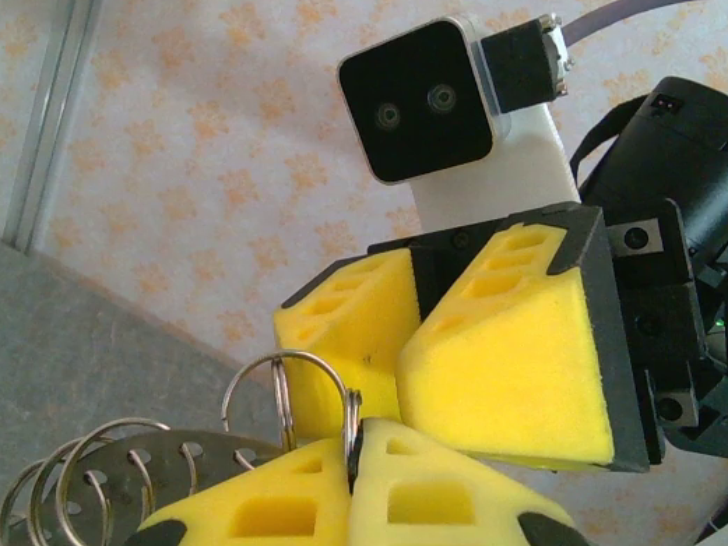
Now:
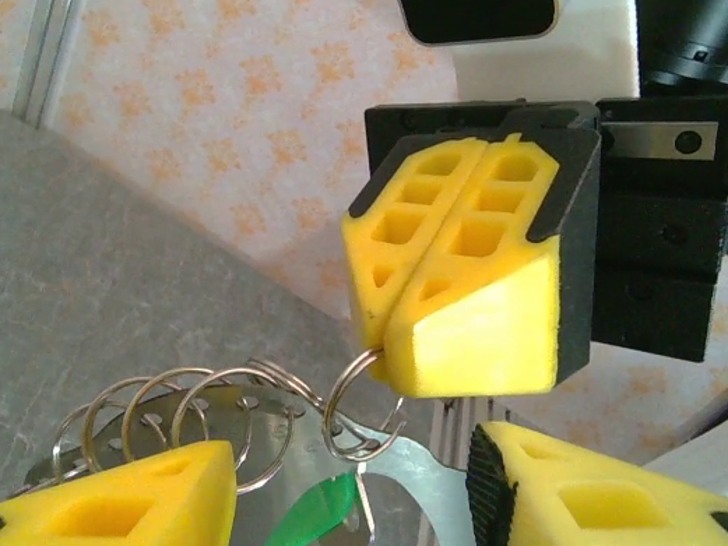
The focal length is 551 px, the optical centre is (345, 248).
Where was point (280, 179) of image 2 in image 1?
[264, 284]
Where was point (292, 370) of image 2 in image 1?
hidden
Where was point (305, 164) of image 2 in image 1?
[287, 267]
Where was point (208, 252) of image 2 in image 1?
[197, 362]
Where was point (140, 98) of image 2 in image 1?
[125, 217]
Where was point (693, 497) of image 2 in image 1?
on the gripper
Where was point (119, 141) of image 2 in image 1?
[106, 259]
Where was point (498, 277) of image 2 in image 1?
moved
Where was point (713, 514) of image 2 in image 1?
on the gripper
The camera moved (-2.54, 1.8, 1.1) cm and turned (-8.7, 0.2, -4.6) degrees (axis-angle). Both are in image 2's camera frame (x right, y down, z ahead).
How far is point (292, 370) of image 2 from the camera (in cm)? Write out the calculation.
Same point in image 1: hidden, so can't triangulate
Estimated depth ≈ 63.8 cm
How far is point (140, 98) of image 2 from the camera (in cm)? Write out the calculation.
Same point in image 1: (125, 217)
Lens distortion: small
Without the rotation = (125, 217) rotated by (8.7, -0.2, 4.6) degrees = (124, 113)
Parallax in x = 124 - 140 = -16 px
Pixels from centre = 124 - 345 = -221 px
Depth = (focal length * move right - pixels from centre * move ahead) / parallax = (551 * (-2.54) - (-221) * 1.1) / (-16) = (-1399.54 - (-243.1)) / (-16) = -1156.44 / (-16) = 72.3 cm
